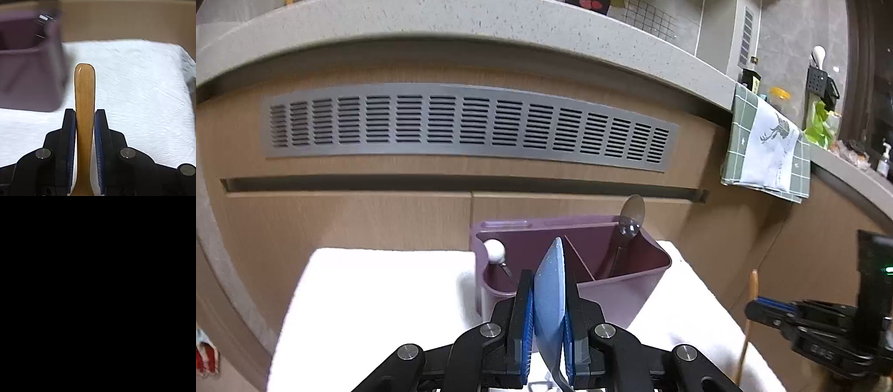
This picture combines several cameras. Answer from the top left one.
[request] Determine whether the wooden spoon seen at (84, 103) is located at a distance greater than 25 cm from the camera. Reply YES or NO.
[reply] NO
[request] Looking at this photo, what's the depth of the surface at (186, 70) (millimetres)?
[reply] ~346 mm
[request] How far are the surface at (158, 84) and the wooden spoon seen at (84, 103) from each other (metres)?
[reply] ~0.189 m
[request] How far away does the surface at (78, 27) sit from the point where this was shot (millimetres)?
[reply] ~335 mm
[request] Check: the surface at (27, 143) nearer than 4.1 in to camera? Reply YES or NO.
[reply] NO
